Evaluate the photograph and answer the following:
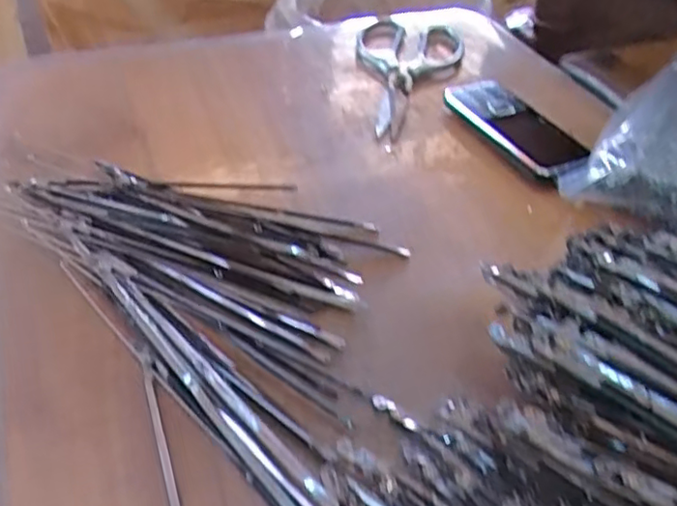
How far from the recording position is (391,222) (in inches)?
15.68

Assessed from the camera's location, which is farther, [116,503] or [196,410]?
[196,410]

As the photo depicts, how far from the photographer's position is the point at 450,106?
0.500 meters

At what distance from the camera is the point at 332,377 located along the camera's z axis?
30.5 centimetres

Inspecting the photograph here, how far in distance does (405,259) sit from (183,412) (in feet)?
0.521

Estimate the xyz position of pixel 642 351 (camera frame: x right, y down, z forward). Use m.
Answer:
(0.116, 0.038, 0.240)

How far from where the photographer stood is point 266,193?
38.8 cm

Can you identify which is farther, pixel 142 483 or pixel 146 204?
pixel 146 204

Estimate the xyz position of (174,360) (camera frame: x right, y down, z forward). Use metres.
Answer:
(-0.079, 0.052, 0.303)

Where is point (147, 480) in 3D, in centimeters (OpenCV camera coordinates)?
(-8.0, 9.5, 26.3)

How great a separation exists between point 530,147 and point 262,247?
0.220 m

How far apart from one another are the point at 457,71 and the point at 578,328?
37.7cm

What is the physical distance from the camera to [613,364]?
0.774 ft

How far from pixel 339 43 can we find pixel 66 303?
1.227 feet

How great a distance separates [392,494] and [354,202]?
8.05 inches

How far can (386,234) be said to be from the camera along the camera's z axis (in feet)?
1.274

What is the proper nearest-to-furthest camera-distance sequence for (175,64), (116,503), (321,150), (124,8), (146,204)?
(116,503)
(146,204)
(321,150)
(175,64)
(124,8)

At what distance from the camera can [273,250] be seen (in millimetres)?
362

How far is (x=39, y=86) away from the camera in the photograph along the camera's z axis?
51.0 cm

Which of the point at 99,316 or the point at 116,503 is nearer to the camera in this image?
the point at 116,503

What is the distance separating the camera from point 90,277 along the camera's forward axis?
341 mm

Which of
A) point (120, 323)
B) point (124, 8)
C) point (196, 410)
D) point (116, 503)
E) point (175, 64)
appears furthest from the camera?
point (124, 8)
